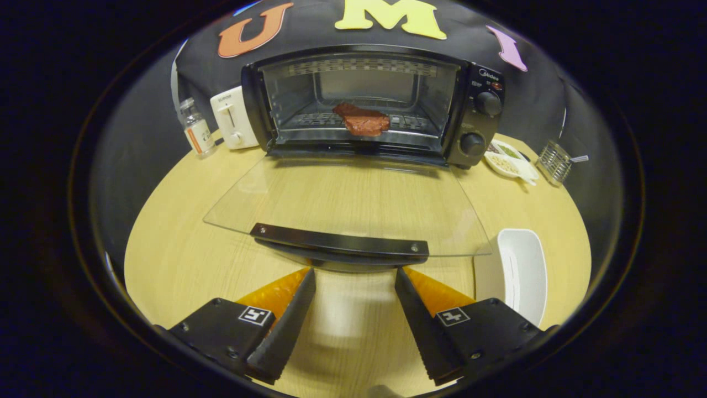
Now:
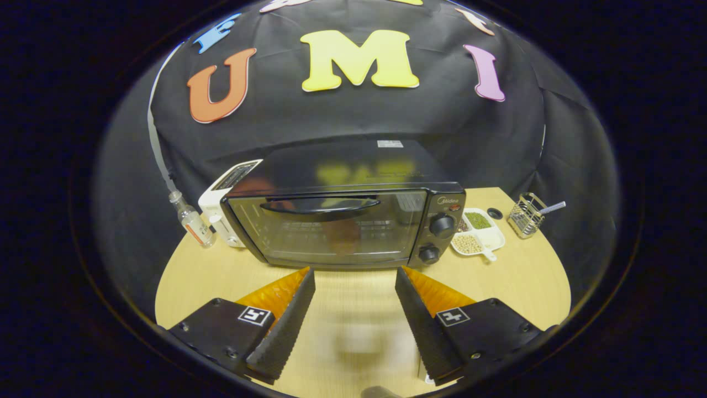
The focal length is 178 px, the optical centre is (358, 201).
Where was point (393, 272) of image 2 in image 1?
[426, 173]
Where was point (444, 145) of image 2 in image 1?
hidden
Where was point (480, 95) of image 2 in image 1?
[504, 60]
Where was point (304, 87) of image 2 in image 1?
[336, 26]
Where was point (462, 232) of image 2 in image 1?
[496, 154]
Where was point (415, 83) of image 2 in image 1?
[443, 36]
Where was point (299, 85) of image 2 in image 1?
[331, 24]
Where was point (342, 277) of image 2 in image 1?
[363, 172]
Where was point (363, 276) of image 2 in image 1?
[389, 172]
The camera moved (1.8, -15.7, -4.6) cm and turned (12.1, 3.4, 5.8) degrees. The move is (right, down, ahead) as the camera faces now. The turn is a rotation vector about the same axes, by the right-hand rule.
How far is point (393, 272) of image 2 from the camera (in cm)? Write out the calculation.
In image 1: (426, 173)
Lens distortion: too large to triangulate
Depth ~ 31.0 cm
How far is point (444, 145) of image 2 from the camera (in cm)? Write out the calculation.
In image 1: hidden, so can't triangulate
Depth ~ 52.1 cm
